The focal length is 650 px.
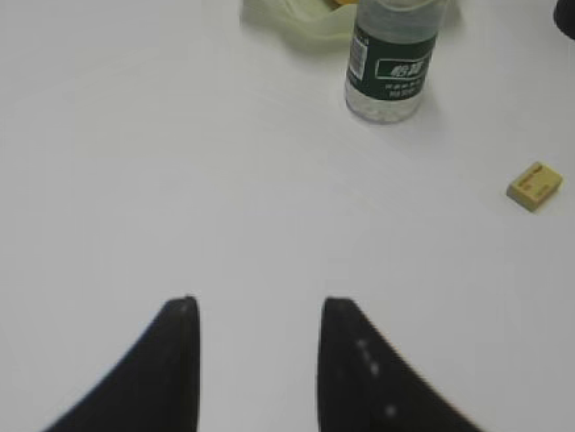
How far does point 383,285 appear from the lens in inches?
16.09

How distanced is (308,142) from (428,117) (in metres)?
0.097

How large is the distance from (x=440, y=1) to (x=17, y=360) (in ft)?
1.115

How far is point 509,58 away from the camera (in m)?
0.548

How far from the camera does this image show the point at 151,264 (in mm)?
410

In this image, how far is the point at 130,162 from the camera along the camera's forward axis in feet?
1.513

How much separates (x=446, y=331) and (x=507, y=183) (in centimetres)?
13.0

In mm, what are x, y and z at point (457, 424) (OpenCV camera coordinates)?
(20, 25, 81)

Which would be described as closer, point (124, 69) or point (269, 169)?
point (269, 169)

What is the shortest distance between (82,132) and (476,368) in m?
0.315

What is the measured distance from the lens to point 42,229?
42.2 cm

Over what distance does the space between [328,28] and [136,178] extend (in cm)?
20.3

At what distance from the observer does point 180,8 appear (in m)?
0.577

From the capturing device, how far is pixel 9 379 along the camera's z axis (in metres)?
0.359

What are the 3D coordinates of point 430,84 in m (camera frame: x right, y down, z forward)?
(0.115, -0.106, 0.525)

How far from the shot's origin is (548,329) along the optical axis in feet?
1.300

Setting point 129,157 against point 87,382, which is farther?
point 129,157

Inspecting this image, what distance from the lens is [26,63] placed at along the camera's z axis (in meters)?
0.523

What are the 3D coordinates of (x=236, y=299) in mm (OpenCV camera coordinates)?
(-31, 51, 397)

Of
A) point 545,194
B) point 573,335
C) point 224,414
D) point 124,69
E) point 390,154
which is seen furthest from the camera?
point 124,69

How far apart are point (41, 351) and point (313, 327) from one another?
158mm

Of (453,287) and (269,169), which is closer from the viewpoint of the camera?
(453,287)

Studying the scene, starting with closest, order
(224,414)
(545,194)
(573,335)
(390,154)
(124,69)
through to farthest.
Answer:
(224,414) < (573,335) < (545,194) < (390,154) < (124,69)
